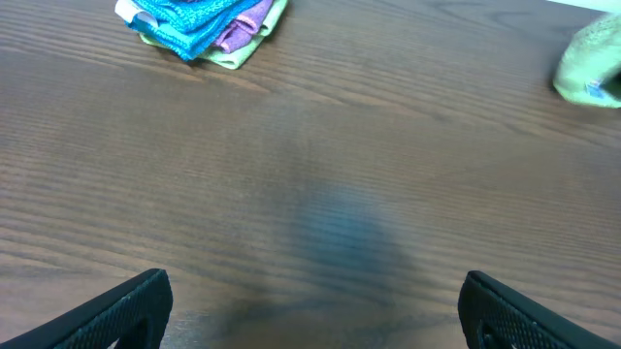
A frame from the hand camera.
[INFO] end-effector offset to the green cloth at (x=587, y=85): Right 30.2 centimetres / up 1.0 centimetres / forward 28.1 centimetres
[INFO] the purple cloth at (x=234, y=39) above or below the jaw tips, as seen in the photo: Above
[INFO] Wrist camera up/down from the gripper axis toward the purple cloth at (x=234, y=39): Up
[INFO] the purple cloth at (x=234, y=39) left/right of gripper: Left
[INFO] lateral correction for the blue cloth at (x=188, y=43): Left
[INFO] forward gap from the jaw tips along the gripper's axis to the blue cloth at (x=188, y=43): 21.1 centimetres
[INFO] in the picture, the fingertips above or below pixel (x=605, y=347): Above
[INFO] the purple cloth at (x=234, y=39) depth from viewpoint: 29.4 centimetres
